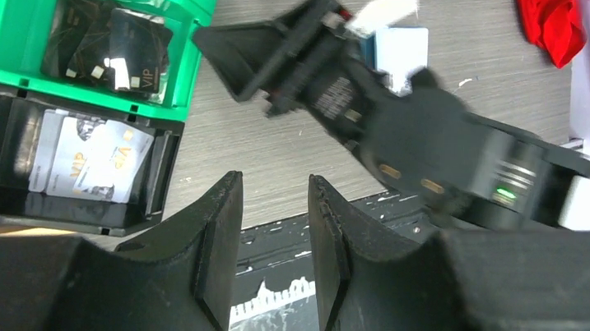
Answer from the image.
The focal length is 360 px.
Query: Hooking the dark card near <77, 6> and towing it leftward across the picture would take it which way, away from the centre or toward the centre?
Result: away from the centre
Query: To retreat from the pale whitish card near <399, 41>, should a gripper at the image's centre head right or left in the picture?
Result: left
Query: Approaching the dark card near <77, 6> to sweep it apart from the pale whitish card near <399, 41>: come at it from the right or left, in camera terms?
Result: right
